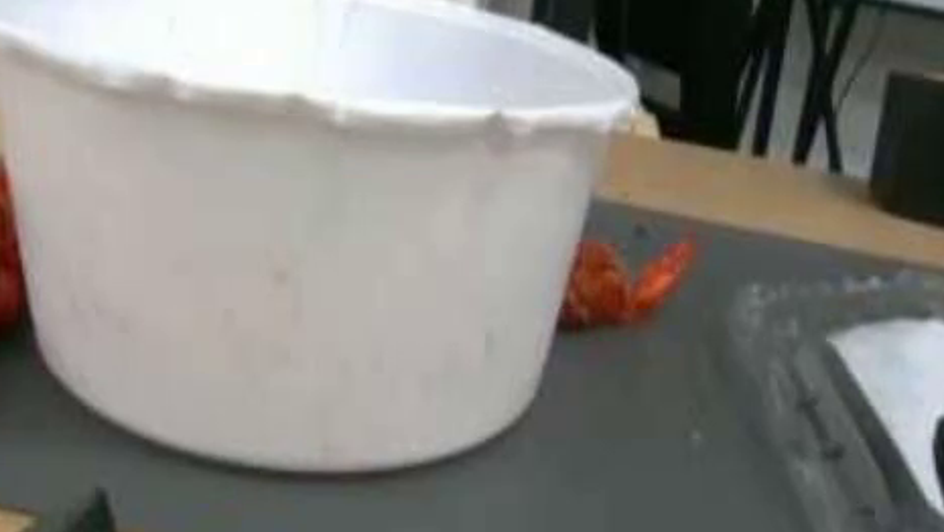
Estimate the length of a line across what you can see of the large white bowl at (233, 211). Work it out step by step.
Real size ~ 17.3 cm
Edge pixels: (10, 172), (565, 271)
Size in pixels = sqrt((565 - 10)**2 + (271 - 172)**2) = 564 px
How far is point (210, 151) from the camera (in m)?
0.256
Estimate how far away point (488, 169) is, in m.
0.275
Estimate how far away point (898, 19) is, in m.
2.535
